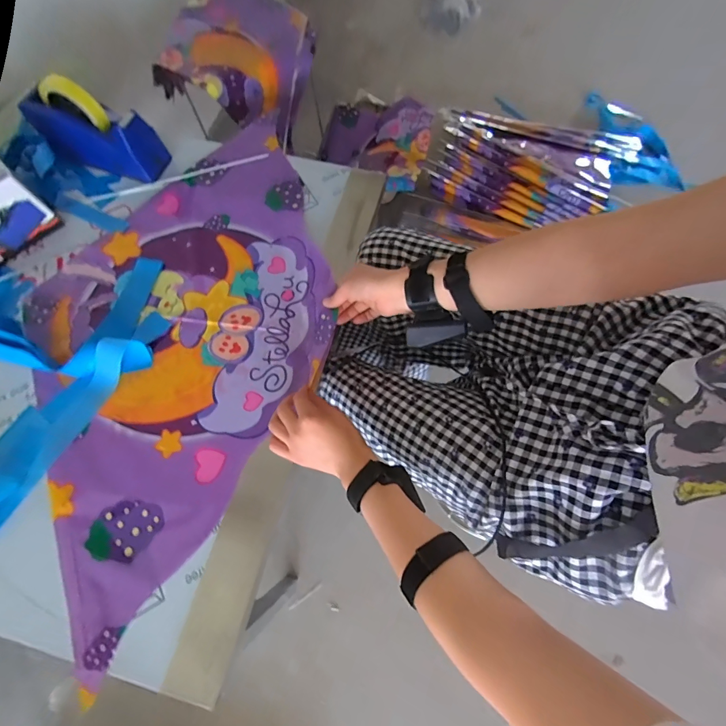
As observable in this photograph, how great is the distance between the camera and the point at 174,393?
1.806 feet

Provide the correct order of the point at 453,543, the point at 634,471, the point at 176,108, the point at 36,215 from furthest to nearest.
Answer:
the point at 176,108
the point at 36,215
the point at 453,543
the point at 634,471

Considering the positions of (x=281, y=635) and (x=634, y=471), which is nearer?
(x=634, y=471)

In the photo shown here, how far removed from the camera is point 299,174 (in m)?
0.696

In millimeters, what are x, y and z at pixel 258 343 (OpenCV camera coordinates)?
(-155, -29, 569)

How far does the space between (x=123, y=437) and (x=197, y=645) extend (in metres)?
0.279

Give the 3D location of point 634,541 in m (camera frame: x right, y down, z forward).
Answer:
(0.235, 0.155, 0.318)

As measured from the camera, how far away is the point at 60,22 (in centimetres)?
92.2

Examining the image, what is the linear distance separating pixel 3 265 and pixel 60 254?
89 millimetres

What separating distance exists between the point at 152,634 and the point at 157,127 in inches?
50.05

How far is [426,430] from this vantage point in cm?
46.3

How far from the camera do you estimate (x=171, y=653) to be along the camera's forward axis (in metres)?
0.429

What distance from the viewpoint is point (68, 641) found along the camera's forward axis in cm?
44.4

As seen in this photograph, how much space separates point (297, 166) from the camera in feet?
2.305

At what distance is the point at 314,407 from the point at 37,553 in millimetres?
417

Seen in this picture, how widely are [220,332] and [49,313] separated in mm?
272

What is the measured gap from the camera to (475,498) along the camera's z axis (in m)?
0.427

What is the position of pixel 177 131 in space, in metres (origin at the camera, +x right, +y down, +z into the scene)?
(-0.553, -0.694, 1.164)

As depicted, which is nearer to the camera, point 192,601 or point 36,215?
point 192,601

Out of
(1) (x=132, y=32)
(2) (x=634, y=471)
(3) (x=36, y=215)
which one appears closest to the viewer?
(2) (x=634, y=471)

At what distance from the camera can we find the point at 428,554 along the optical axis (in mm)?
335

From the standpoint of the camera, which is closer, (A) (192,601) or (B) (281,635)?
(A) (192,601)

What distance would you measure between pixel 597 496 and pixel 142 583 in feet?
1.691
